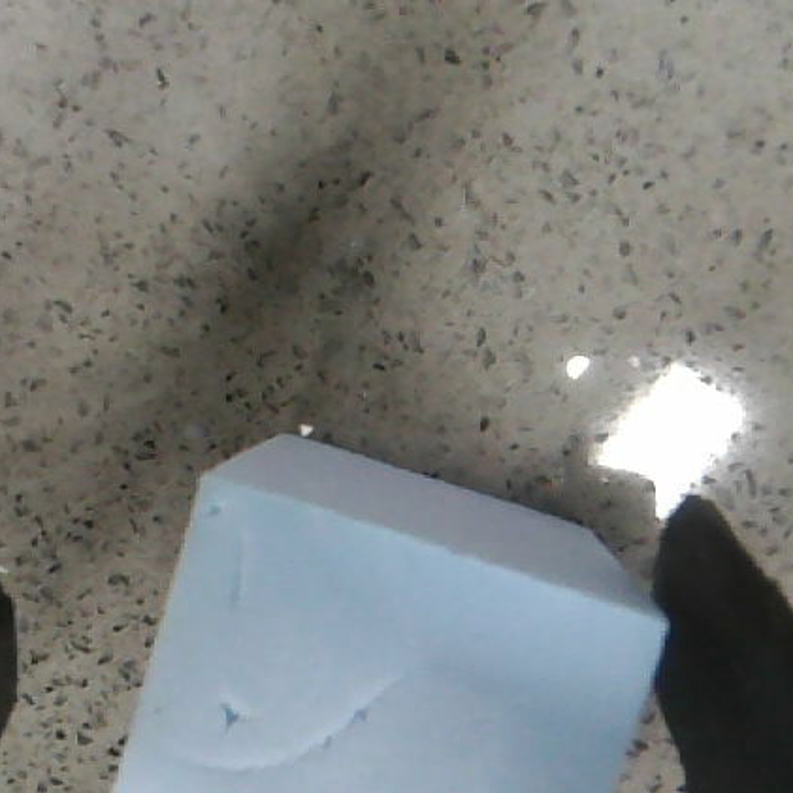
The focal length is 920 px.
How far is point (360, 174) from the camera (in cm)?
17.0
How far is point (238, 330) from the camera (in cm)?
17.3
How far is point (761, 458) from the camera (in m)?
0.16
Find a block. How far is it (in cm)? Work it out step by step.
Position in the image: (402, 667)
Edges: (152, 658), (610, 790)
Apparent size = √((610 − 152)² + (790 − 658)²) = 477 px
Physical size ≈ 5.7 cm
Distance = focal length × physical size / apparent size = 920 × 5.7 / 477 = 11.0 cm
